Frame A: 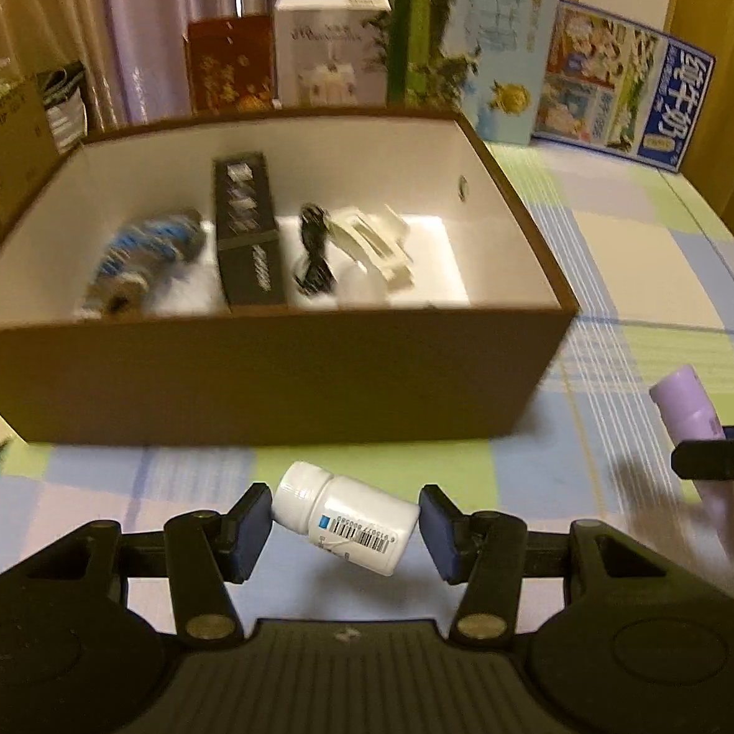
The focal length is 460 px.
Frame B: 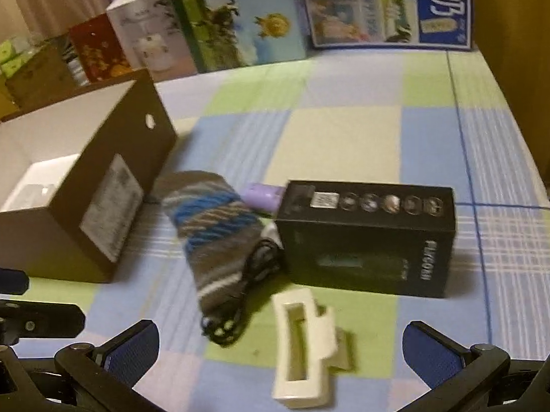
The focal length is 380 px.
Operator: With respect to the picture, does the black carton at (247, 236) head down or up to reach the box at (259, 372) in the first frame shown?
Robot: down
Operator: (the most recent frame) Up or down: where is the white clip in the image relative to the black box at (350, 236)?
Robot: down
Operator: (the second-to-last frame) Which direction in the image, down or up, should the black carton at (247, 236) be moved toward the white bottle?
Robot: down
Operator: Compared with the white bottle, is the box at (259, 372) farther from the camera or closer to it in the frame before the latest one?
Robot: farther
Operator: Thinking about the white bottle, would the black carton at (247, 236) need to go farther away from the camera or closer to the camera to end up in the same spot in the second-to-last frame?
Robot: closer
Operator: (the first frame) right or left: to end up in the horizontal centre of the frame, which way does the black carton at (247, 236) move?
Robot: right
